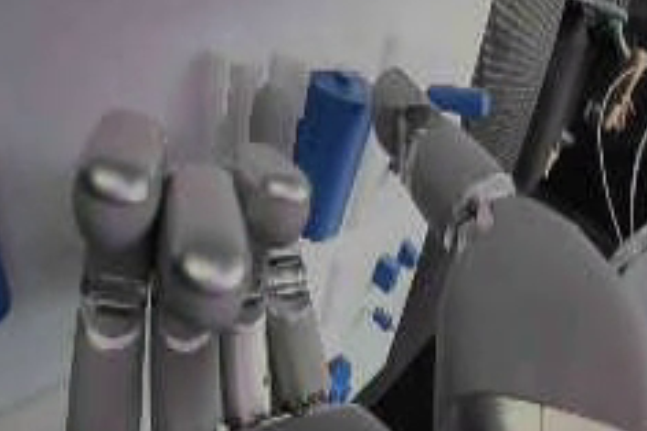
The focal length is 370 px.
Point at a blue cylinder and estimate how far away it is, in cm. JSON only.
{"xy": [330, 130], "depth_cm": 14.7}
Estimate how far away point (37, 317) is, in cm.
10.4
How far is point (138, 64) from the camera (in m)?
0.106
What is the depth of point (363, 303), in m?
0.321
